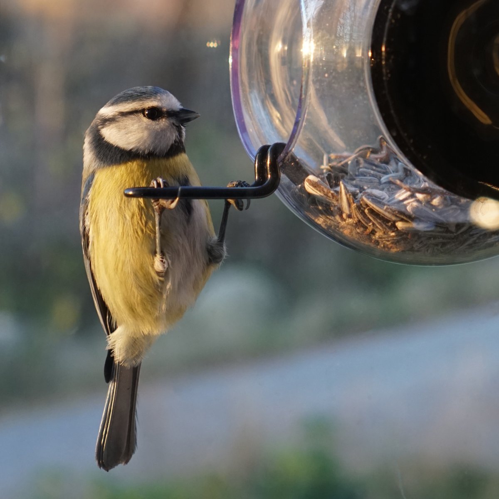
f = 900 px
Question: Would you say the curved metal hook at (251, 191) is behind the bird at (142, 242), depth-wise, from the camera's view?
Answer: No

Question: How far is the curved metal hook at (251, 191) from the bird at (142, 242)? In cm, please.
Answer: 5.6 cm

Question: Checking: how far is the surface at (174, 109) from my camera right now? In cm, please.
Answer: 28.0 cm

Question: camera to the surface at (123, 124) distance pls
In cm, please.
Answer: 28.2 cm

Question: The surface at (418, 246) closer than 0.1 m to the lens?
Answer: No

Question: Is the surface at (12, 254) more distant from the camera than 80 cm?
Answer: No

